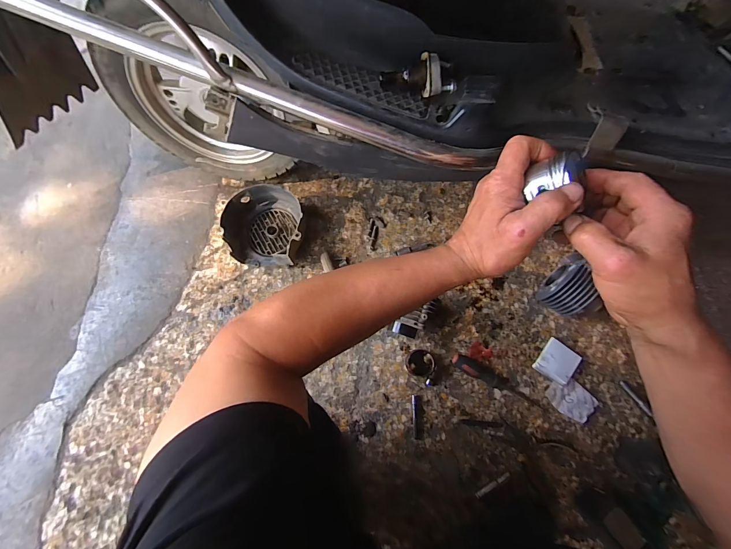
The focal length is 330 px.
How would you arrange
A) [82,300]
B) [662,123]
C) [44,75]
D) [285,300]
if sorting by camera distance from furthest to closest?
[82,300], [44,75], [662,123], [285,300]

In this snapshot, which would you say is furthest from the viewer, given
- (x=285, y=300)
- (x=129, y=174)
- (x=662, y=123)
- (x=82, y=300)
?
(x=129, y=174)

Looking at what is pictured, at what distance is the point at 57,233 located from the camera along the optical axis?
79.6 centimetres

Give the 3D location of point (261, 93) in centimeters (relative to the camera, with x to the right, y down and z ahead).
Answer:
(-9.8, -16.9, 30.5)

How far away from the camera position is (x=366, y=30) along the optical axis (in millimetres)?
318

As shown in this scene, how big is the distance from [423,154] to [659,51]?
0.444m

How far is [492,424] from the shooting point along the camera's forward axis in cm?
62.9

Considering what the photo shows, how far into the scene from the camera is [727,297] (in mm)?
678

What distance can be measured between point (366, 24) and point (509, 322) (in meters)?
0.581

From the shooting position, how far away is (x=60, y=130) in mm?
895

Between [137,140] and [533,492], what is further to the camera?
[137,140]

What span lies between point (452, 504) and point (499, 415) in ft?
0.597

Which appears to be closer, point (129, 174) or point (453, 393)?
point (453, 393)

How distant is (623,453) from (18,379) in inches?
48.19

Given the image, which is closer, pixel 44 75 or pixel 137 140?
pixel 44 75

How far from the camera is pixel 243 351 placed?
252 millimetres

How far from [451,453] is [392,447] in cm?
11.3

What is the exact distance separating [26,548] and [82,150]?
881mm

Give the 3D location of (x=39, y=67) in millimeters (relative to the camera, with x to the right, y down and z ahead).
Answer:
(-596, -379, 595)

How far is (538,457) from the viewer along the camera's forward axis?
61.0cm

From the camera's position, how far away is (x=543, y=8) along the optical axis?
411mm

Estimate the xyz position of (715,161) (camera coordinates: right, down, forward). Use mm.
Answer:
(470, -151, 437)

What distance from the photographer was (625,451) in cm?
60.5
